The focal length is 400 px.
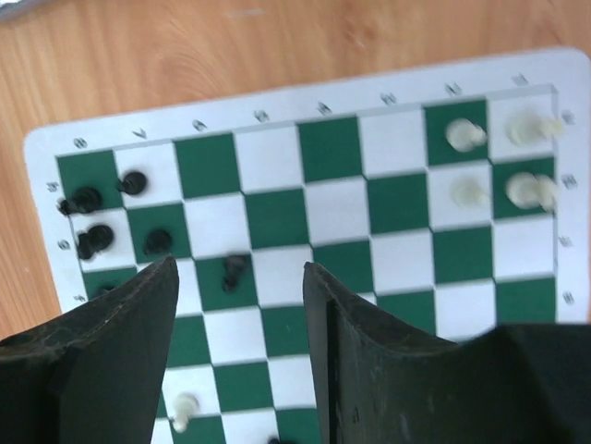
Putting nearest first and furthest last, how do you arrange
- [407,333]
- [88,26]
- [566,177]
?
[407,333], [88,26], [566,177]

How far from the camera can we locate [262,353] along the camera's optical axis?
0.854ft

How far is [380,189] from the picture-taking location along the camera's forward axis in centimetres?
24.4

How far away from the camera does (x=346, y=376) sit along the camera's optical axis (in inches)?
2.98

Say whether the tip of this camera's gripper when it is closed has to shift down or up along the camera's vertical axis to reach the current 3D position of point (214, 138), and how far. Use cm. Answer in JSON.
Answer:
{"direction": "up", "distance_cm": 6.7}

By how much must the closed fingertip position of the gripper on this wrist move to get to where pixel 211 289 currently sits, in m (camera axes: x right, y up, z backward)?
(-0.032, -0.026, -0.102)

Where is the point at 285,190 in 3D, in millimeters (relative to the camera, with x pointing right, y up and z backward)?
(-6, 19, -241)

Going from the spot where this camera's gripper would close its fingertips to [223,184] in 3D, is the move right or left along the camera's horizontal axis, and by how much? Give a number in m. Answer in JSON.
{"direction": "left", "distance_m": 0.022}

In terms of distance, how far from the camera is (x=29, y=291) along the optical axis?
0.802ft

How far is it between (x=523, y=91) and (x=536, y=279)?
0.114m

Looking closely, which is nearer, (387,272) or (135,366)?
(135,366)

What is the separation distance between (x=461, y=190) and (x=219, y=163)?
0.145 metres

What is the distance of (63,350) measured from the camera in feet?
0.208

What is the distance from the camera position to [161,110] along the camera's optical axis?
0.747 ft

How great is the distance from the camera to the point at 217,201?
24.0 centimetres

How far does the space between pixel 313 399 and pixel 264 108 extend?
0.191m

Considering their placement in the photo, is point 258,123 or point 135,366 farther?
point 258,123

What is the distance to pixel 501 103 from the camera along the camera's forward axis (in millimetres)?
239

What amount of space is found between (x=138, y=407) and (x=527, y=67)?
25.8cm

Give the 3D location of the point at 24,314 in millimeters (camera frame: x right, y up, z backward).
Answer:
(-181, -62, -247)

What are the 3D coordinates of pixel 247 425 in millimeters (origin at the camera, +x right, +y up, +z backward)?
(-34, -139, -270)

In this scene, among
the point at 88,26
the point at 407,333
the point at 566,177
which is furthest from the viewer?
the point at 566,177

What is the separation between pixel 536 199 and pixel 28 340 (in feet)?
0.868

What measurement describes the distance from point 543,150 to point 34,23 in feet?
1.008

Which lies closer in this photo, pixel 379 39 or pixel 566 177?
pixel 379 39

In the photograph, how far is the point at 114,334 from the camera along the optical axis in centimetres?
7.9

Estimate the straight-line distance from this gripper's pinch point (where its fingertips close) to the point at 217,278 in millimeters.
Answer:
107
